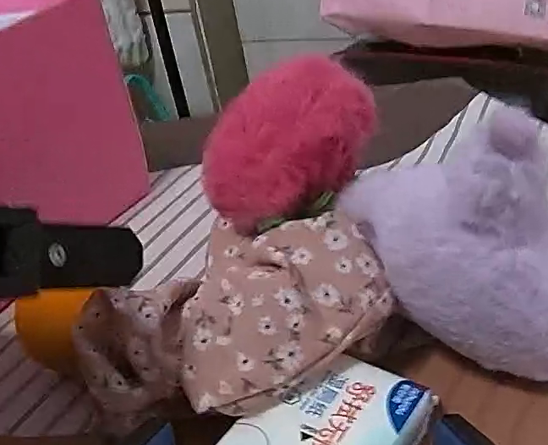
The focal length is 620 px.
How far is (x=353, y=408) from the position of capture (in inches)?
6.24

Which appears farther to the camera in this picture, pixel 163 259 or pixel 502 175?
pixel 163 259

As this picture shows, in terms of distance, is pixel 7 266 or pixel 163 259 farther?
pixel 163 259

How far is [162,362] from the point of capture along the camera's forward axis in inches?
6.57

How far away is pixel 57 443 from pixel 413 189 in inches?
5.46

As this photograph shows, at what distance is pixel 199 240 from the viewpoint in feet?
0.900

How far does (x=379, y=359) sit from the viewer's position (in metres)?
0.199

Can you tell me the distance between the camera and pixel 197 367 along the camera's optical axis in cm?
16.2

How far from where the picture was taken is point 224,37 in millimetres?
1281

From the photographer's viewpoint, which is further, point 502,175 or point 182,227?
point 182,227

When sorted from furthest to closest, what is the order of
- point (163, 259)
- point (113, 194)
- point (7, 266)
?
point (113, 194) > point (163, 259) > point (7, 266)

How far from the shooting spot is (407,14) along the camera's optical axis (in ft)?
2.444

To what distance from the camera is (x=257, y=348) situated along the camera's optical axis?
0.162 metres

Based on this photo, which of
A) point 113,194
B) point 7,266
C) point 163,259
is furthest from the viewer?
point 113,194

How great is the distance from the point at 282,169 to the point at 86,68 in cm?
13.5

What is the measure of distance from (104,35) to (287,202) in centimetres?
14.7

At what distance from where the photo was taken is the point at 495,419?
0.171m

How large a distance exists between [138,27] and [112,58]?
3.538 ft

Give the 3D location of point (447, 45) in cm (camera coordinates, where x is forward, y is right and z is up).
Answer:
(76.3, 21.8, 22.9)

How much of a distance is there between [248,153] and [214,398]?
7.1cm

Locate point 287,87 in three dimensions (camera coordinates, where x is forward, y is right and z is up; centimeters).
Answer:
(18.8, 0.4, 4.1)

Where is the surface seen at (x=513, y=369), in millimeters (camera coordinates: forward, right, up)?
(165, 67, -40)

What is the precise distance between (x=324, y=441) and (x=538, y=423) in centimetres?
6.6
